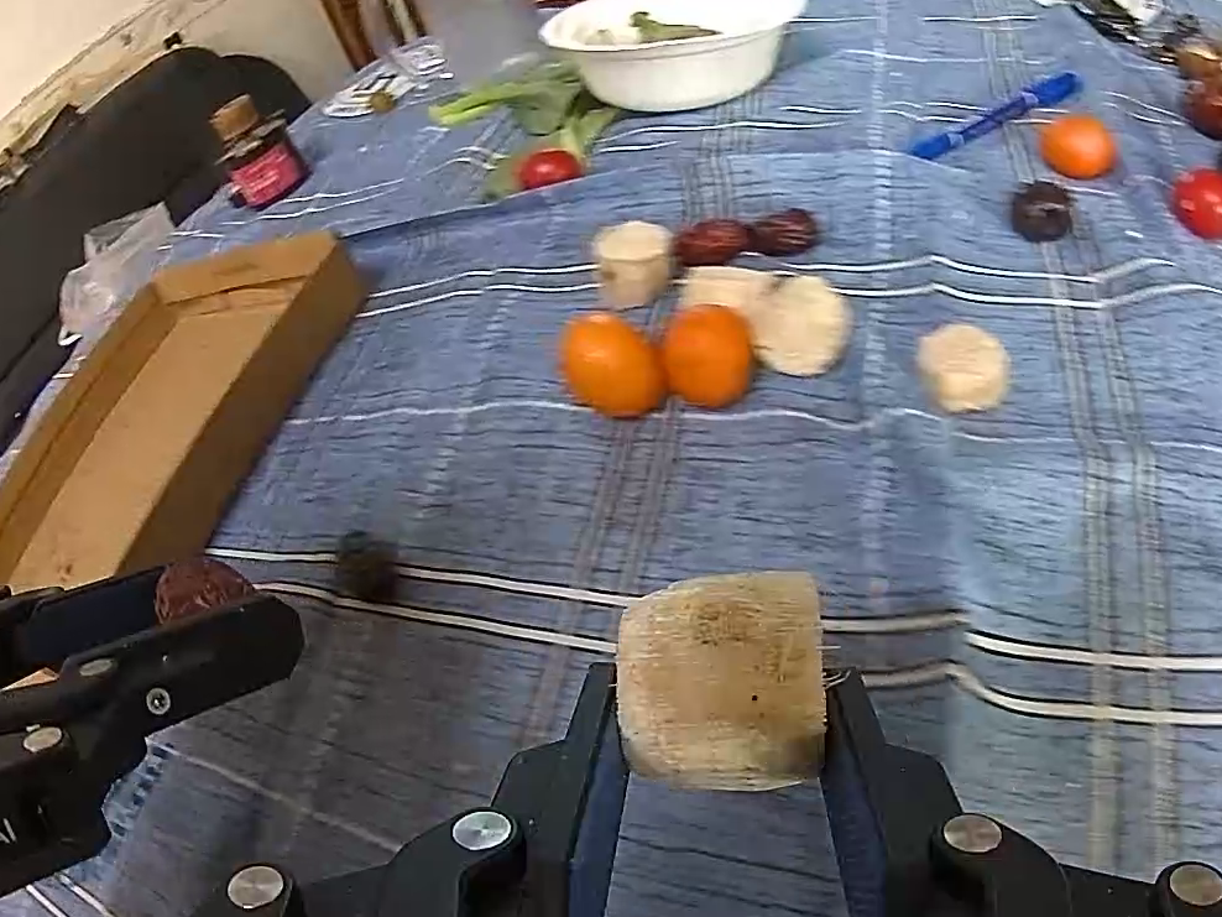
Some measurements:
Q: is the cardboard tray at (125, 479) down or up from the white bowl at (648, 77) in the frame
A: down
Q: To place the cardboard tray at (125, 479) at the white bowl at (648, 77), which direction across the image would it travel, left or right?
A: right
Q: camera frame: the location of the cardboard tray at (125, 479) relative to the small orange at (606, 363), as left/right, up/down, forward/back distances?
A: left by 0.279 m / down by 0.036 m / forward by 0.076 m
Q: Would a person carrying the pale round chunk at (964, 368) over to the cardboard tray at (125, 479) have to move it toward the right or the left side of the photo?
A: left
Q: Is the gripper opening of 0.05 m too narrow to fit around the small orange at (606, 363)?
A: no
